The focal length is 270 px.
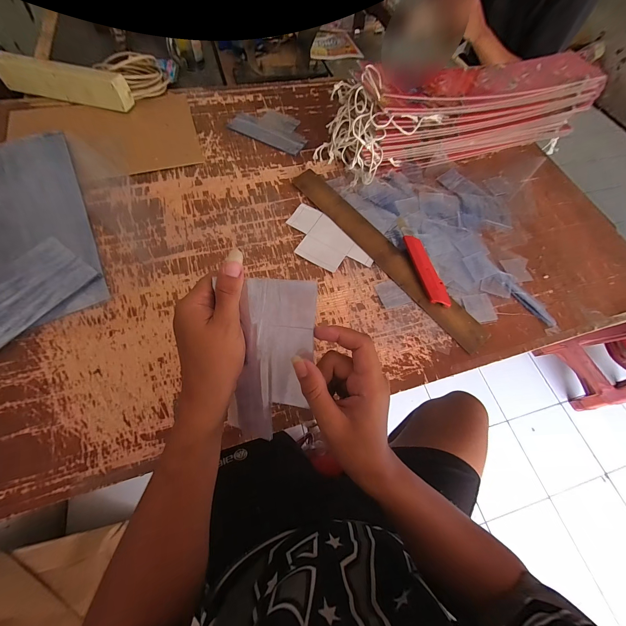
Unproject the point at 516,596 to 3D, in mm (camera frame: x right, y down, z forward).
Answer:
(198, 276, 263)

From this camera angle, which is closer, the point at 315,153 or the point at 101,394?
the point at 101,394

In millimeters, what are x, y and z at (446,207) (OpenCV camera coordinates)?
(251, -198, 510)

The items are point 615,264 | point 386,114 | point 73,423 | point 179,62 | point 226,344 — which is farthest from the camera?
point 179,62

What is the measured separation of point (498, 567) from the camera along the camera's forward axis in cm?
28.5

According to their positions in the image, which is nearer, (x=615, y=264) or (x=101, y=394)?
(x=101, y=394)

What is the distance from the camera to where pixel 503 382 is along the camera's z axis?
1392 mm

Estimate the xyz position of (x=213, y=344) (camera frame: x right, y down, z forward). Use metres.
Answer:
(-0.088, 0.028, 0.240)

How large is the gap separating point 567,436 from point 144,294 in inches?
69.66

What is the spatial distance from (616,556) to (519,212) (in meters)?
1.498

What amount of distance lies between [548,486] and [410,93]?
5.079ft

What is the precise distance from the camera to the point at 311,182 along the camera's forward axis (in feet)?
1.700

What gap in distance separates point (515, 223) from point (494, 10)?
3.723 feet

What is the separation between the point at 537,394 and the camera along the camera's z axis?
1.351 metres

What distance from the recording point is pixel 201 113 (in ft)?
1.964

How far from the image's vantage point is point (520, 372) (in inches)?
54.88

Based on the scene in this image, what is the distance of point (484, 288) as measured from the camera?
1.499ft

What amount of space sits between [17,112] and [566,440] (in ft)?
7.039

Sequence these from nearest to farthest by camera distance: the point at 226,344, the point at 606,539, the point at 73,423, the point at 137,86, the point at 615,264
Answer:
the point at 226,344 → the point at 73,423 → the point at 615,264 → the point at 137,86 → the point at 606,539

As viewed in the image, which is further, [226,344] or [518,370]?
[518,370]

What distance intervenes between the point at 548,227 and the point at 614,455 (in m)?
1.399

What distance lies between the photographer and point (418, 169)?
0.564m

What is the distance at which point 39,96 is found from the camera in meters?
0.579
